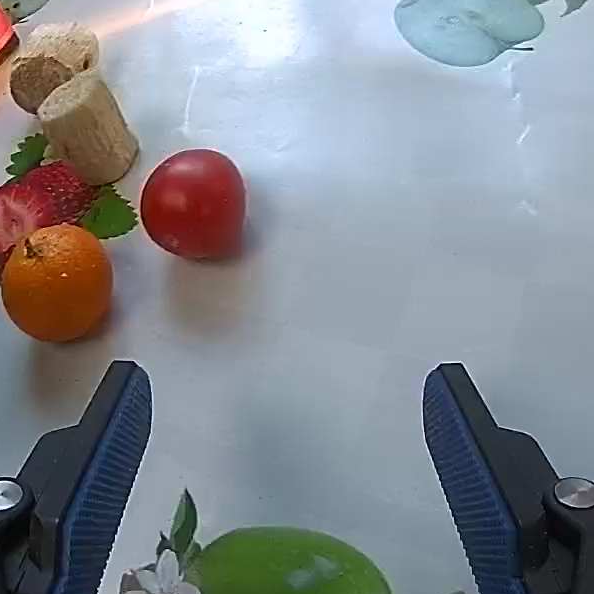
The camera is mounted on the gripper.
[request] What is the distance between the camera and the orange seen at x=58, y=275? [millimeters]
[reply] 164 mm
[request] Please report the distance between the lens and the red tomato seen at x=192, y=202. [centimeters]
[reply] 17.2 cm
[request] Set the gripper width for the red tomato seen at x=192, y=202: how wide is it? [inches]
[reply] 1.2 in
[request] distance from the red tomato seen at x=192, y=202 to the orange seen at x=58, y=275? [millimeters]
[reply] 43 mm
